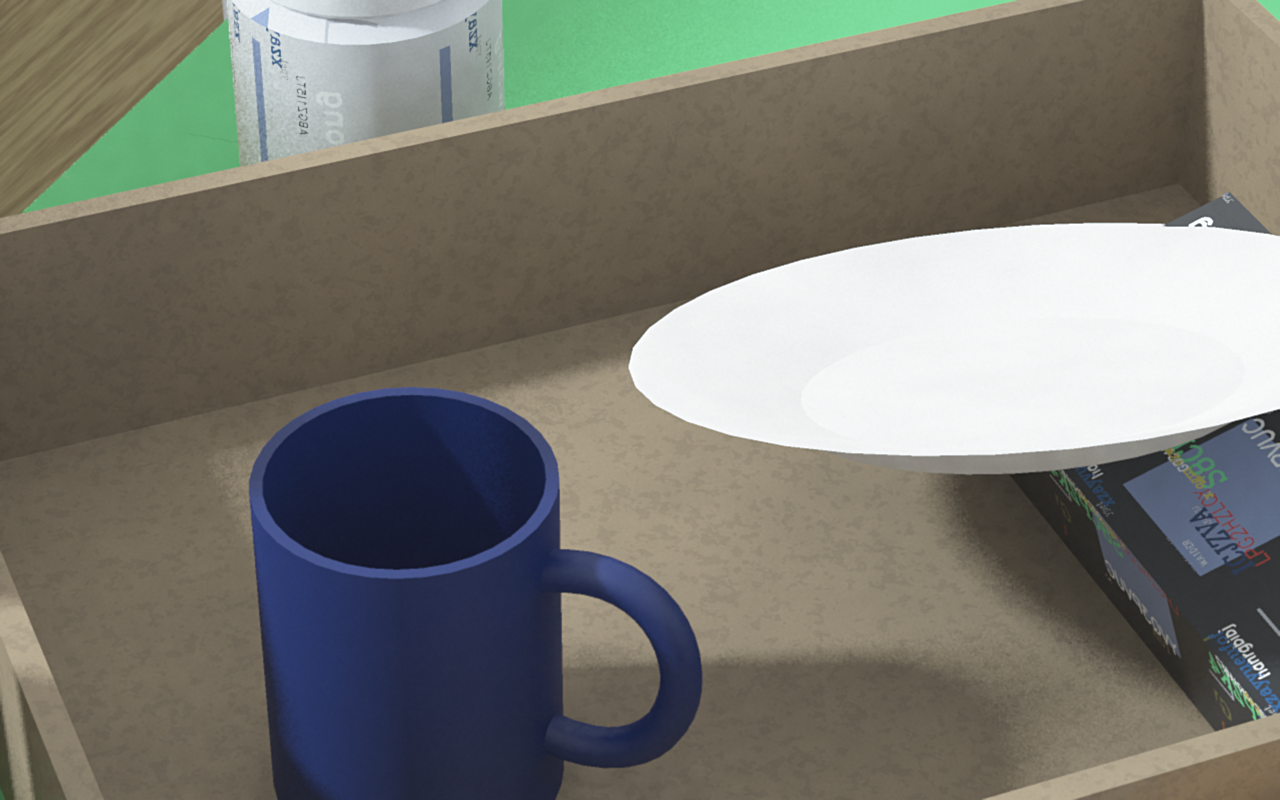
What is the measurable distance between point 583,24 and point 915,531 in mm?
280

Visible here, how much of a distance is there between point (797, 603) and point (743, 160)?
0.488 ft

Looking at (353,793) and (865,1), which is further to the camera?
(865,1)

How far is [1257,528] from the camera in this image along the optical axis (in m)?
0.848

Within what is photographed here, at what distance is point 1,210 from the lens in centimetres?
163.6

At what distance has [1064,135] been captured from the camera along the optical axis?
1.026m

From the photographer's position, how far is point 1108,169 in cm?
104.1

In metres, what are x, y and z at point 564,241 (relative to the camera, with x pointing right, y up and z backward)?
(-0.021, 0.044, -0.977)

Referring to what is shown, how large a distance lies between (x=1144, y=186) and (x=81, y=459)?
0.330m

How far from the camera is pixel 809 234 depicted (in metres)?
1.010

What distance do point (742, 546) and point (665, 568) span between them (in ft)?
0.073

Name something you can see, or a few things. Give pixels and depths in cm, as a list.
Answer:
- plate (984, 347): 89.4 cm

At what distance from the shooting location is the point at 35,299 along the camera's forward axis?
36.20 inches

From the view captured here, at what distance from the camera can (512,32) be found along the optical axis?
3.711 ft

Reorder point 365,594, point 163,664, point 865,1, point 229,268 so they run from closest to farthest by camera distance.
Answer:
point 365,594
point 163,664
point 229,268
point 865,1

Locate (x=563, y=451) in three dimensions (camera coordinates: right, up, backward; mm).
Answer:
(-21, -14, -948)

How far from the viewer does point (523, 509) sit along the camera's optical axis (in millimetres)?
824

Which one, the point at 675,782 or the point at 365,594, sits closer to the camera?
the point at 365,594
